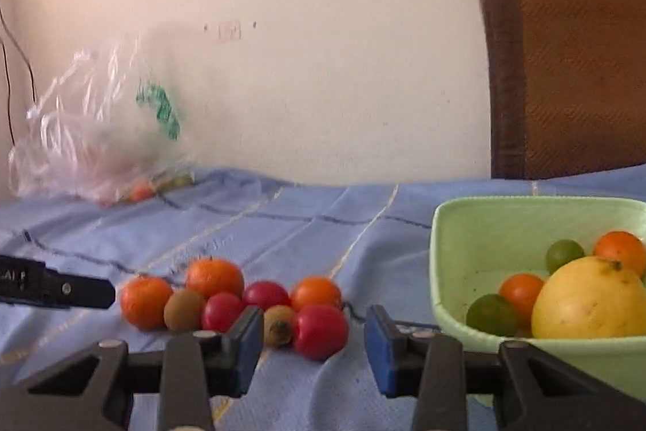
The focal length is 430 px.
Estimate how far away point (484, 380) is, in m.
0.084
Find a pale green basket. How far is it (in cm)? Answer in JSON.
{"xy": [485, 238], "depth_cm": 29.3}
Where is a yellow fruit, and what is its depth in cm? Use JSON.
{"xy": [593, 298], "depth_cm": 15.7}
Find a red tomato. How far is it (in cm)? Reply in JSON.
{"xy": [323, 329], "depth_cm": 22.3}
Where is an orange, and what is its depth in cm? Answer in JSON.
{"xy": [145, 296], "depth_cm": 26.5}
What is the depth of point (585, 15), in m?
0.329
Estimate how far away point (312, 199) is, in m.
0.513
